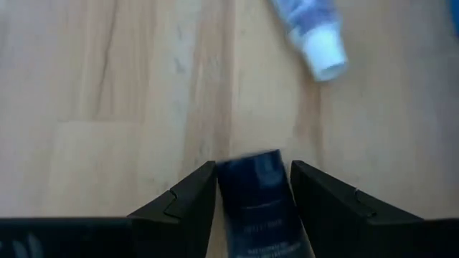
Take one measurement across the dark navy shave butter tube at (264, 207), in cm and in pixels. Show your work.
Physical span ≈ 2.8 cm
Edges: (225, 213), (294, 203)
Apparent span = √((294 - 225)² + (213 - 203)²) = 70 px
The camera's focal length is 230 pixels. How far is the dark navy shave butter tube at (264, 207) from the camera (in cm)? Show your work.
Depth = focal length × physical span / apparent span = 230 × 2.8 / 70 = 9.2 cm
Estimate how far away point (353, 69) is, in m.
0.12
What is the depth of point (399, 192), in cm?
11.0
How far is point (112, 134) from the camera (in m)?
0.12
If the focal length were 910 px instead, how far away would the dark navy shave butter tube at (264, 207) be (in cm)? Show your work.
Depth = focal length × physical span / apparent span = 910 × 2.8 / 70 = 36.4 cm
